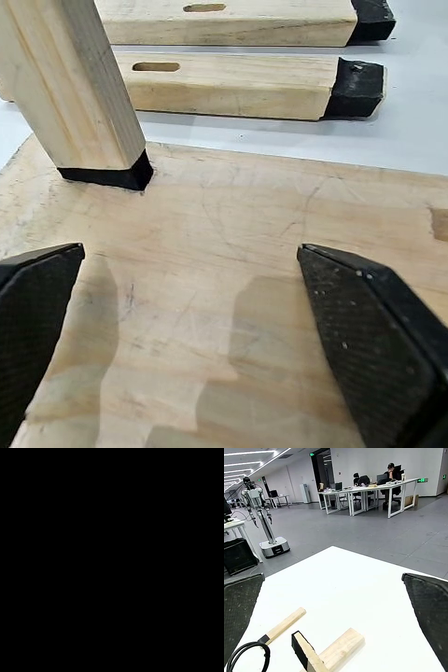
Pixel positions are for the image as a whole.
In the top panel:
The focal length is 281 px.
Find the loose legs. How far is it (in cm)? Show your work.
Pixel: (234, 81)
Endpoints: (248, 117), (250, 54)
Size in pixels = √((250 − 248)² + (117 − 54)²) = 63 px
Real size ≈ 3.4 cm
Distance from the camera = focal length × real size ÷ size in pixels = 281 × 3.4 ÷ 63 = 15.2 cm
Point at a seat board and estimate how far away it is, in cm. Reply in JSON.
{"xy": [253, 272], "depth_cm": 10.1}
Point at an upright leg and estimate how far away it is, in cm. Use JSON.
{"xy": [57, 83], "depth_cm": 9.2}
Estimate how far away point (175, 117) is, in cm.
15.9
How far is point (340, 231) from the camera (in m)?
0.10
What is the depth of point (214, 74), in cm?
14.9
